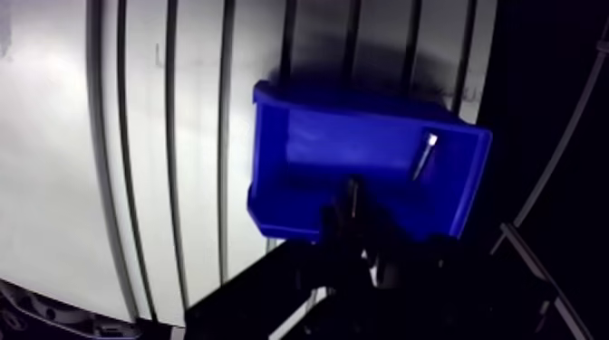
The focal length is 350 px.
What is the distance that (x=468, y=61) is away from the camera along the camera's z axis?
0.848ft

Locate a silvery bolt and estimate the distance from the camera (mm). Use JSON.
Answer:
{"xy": [423, 155], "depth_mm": 284}

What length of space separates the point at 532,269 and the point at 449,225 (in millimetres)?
1316

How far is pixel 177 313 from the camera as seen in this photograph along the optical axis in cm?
40.1

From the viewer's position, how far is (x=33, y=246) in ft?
1.182

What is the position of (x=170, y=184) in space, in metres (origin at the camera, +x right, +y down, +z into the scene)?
(-0.118, 0.010, 0.328)

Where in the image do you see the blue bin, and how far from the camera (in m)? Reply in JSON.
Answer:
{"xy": [299, 145], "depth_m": 0.297}

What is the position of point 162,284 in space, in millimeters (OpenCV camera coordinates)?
(-153, 132, 380)

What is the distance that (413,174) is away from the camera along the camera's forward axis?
295 mm

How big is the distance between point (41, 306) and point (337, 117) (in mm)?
509

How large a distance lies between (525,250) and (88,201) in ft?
5.162

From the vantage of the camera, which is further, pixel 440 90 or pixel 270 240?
pixel 270 240

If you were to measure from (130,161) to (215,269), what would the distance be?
0.148 meters

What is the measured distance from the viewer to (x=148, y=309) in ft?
1.329

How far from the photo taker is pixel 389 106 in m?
0.235

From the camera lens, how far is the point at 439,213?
0.272m

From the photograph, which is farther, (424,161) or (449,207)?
(424,161)

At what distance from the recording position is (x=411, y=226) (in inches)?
10.82

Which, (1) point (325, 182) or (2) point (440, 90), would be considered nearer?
(2) point (440, 90)
